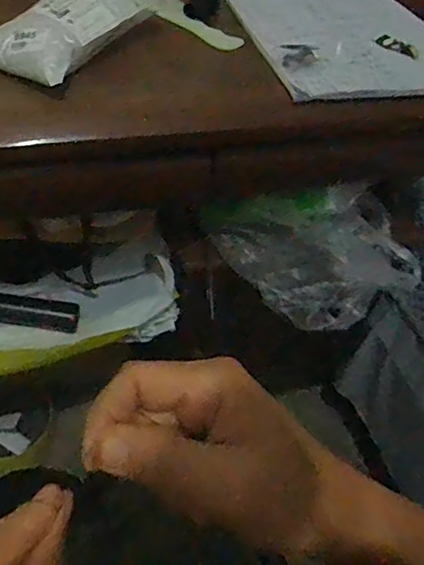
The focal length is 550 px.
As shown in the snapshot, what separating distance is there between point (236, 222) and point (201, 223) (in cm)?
4.2

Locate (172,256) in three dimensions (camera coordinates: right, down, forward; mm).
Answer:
(-51, -35, 692)

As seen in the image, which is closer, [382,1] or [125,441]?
[125,441]

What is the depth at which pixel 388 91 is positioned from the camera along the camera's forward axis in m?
0.539

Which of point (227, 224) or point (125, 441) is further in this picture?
point (227, 224)

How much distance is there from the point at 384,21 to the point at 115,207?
15.16 inches

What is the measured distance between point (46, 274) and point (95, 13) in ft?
1.104

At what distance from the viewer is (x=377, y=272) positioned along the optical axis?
2.137ft

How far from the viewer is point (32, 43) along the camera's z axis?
458 millimetres

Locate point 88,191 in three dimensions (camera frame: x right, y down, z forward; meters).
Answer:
(-0.152, -0.112, 0.655)

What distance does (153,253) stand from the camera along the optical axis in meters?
0.691

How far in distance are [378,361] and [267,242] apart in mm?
356

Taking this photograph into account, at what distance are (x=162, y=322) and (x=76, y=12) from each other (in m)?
0.401

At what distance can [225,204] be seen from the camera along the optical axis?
0.650m

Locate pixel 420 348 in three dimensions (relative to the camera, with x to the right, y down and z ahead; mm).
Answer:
(278, 80, 837)

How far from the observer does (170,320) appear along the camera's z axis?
0.733 metres

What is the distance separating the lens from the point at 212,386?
10.20 inches

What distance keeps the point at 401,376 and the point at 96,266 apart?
0.473 meters

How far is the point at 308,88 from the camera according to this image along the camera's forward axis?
0.521 meters

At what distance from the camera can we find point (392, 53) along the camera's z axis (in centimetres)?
59.2
